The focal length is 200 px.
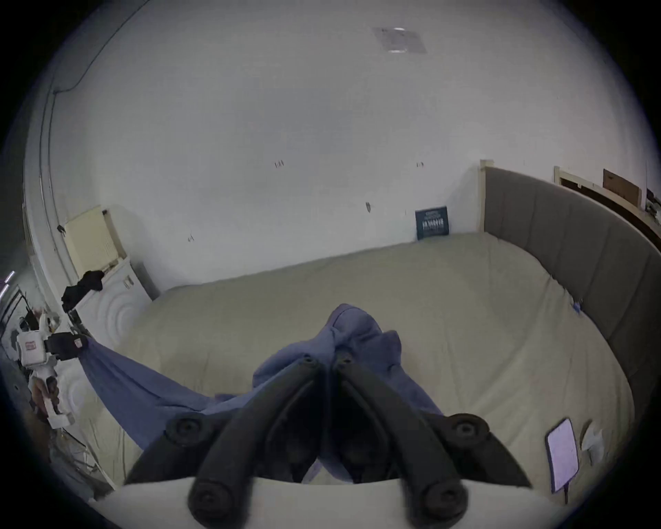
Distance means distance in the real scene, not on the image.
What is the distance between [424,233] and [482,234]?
29.5 centimetres

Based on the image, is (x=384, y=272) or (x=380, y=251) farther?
(x=380, y=251)

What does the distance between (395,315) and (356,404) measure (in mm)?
477

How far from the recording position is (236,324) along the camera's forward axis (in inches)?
24.48

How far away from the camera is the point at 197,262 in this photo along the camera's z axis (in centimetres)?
100.0

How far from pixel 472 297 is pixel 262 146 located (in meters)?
0.960

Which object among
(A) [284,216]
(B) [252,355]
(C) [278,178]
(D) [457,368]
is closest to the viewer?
(D) [457,368]

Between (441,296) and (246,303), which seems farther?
(246,303)

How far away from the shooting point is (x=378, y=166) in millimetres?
762

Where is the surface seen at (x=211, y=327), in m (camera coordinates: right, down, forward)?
(-0.448, 0.236, 0.629)

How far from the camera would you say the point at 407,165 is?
2.473ft

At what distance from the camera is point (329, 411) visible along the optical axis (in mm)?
84

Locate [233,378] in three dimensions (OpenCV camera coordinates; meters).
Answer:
(-0.259, 0.303, 0.426)

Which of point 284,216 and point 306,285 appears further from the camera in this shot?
point 284,216

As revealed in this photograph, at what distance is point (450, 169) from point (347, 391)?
1.008 m

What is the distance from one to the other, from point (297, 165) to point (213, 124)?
47.1cm

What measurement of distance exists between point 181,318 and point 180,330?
0.102m

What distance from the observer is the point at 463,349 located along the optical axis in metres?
0.352

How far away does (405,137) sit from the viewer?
69.1 cm

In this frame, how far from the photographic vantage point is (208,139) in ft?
2.230

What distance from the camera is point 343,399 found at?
0.250 feet

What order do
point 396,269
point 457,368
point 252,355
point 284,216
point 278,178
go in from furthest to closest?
point 284,216 > point 278,178 > point 396,269 > point 252,355 > point 457,368

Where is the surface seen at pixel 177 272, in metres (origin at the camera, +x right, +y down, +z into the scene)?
(-1.016, 0.052, 1.044)
